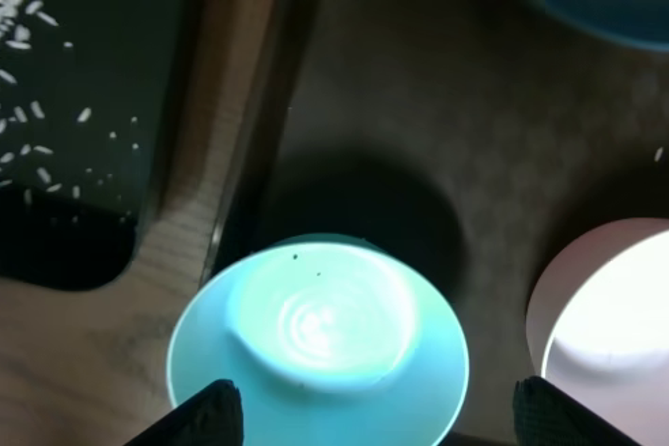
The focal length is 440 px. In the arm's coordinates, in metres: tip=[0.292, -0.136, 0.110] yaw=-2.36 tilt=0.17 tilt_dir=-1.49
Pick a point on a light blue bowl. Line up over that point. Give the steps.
Light blue bowl: at (327, 441)
Going straight down, the gripper lands at: (344, 238)
Error right in the picture ≈ -0.010 m
Error up in the picture ≈ -0.097 m
Picture right, in the arm's axes = (cos(yaw), sin(yaw)) = (cos(-2.36), sin(-2.36)) = (-0.710, -0.704)
Picture up, in the arm's axes = (-sin(yaw), cos(yaw)) = (0.704, -0.710)
Move = error right × picture right + error up × picture up = -0.010 × (-0.710, -0.704) + (-0.097) × (0.704, -0.710) = (-0.061, 0.076) m
Target = tip + move = (0.292, -0.136) + (-0.061, 0.076) = (0.231, -0.060) m
Length of the move = √((-0.061)² + 0.076²) = 0.097 m
Lined up to begin with (within 0.02 m)? 0.097 ≥ 0.02, so no
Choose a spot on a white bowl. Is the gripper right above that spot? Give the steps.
White bowl: at (665, 321)
Going straight down, the gripper lands at: (344, 238)
Error right in the picture ≈ 0.166 m
Error up in the picture ≈ -0.046 m
Picture right, in the arm's axes = (cos(yaw), sin(yaw)) = (cos(-2.36), sin(-2.36)) = (-0.710, -0.704)
Picture up, in the arm's axes = (-sin(yaw), cos(yaw)) = (0.704, -0.710)
Move = error right × picture right + error up × picture up = 0.166 × (-0.710, -0.704) + (-0.046) × (0.704, -0.710) = (-0.150, -0.084) m
Target = tip + move = (0.292, -0.136) + (-0.150, -0.084) = (0.142, -0.220) m
Length of the move = √((-0.150)² + (-0.084)²) = 0.172 m
Lined up (within 0.02 m)? 0.172 ≥ 0.02, so no
